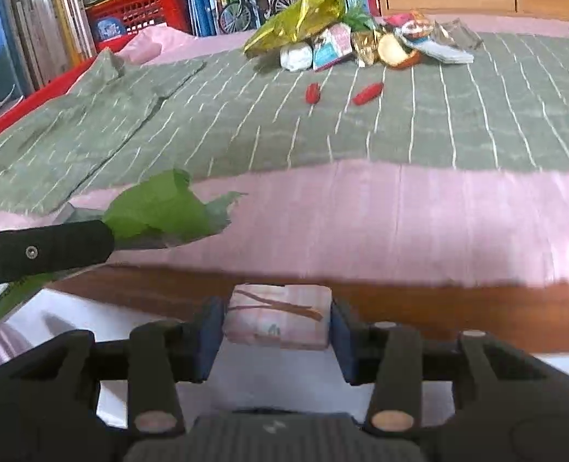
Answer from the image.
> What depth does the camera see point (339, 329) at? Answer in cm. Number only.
11.1
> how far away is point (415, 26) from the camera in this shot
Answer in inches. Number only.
17.0
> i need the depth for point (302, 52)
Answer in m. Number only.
0.413
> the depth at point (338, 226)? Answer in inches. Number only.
8.8
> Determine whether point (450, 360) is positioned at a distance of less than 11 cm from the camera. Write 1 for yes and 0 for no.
1
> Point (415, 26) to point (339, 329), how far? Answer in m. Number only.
0.446
